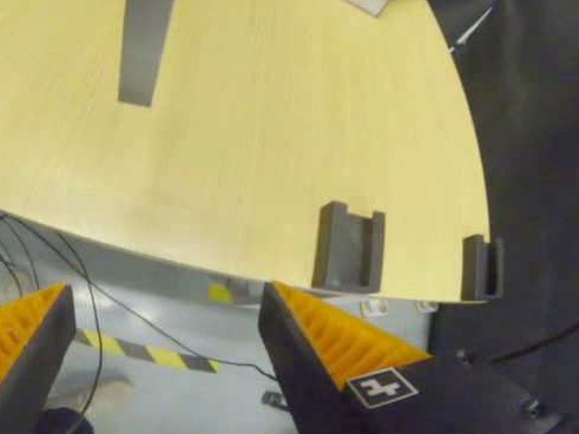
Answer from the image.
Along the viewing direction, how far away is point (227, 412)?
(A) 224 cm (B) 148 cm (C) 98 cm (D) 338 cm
(C) 98 cm

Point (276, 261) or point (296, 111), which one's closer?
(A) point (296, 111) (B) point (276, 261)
(B) point (276, 261)

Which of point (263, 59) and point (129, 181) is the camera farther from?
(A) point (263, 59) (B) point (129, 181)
(A) point (263, 59)

